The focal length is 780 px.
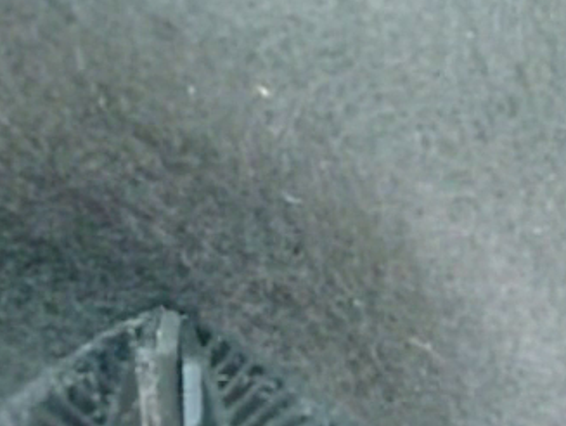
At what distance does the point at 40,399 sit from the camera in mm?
103

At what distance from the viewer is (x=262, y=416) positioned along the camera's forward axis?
0.104 metres

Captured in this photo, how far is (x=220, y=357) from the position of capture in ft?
0.385

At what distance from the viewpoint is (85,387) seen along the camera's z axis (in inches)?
4.23

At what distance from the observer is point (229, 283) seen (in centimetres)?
14.6
